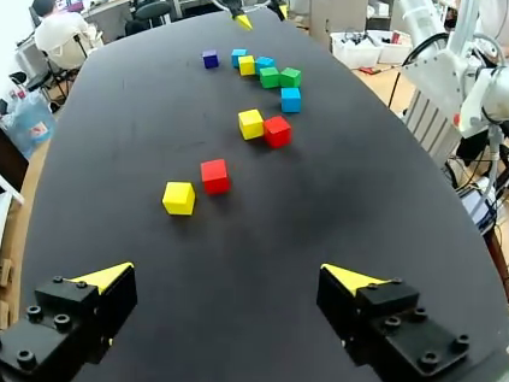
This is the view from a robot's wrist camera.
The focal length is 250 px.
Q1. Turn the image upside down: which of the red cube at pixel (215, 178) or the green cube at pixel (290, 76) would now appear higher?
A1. The red cube.

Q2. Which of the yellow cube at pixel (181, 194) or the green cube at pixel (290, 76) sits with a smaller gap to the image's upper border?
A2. The green cube.

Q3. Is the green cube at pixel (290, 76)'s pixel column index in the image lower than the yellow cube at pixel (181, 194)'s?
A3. No.

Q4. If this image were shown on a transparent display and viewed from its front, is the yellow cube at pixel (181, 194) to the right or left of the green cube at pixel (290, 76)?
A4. Left.

